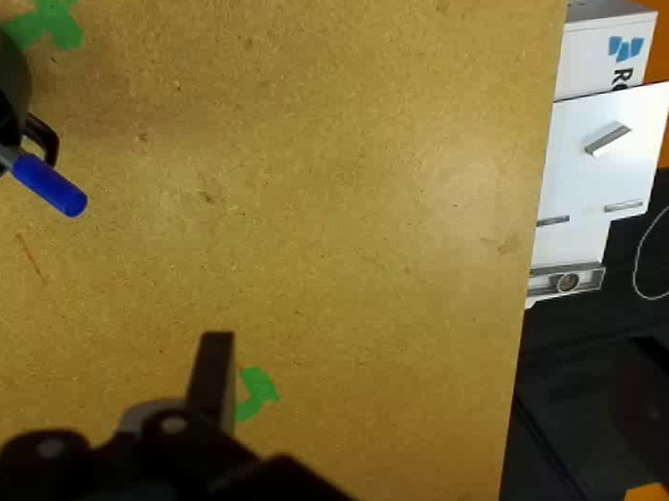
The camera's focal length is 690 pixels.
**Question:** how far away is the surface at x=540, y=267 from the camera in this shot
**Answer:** 109.9 centimetres

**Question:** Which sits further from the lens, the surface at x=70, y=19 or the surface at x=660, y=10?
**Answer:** the surface at x=660, y=10

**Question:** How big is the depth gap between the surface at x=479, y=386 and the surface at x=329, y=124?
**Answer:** 23.3 centimetres

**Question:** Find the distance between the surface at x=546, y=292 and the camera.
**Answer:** 113.0 centimetres

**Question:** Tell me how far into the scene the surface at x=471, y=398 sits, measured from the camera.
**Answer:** 81.8 centimetres

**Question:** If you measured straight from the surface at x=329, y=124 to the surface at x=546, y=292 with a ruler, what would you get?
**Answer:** 67.4 centimetres

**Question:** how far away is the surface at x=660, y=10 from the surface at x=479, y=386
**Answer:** 112.7 centimetres

